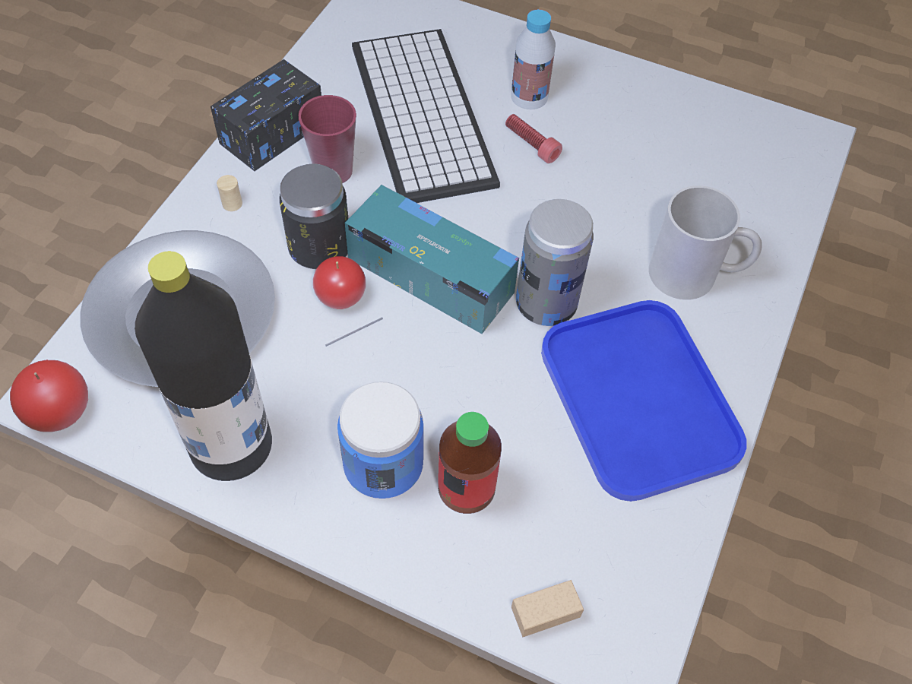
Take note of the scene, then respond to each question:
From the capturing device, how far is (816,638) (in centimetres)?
163.3

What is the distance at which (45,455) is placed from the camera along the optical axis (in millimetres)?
1772

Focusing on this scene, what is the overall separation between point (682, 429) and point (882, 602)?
33.58 inches

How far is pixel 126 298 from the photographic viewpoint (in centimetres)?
113.0

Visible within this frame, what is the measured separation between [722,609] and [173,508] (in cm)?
102.3

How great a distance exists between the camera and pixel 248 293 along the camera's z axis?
113.3cm

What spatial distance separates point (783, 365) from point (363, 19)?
1.07 m

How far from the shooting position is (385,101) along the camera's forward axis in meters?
1.30

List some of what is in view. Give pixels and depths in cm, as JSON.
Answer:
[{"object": "bottle", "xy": [533, 62], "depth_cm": 125.8}]

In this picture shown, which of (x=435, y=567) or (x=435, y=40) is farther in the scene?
(x=435, y=40)

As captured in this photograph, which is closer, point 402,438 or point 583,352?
point 402,438

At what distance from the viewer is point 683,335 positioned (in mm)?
1118

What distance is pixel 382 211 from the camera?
113.0 cm

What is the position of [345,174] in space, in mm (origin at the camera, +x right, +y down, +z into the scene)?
(-140, -212, 1231)

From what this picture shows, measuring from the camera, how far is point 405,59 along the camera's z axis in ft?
4.44

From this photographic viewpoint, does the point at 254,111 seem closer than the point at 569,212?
No

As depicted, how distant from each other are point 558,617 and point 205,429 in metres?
0.38

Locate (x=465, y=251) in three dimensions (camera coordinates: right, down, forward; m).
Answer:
(0.011, -0.102, 1.101)
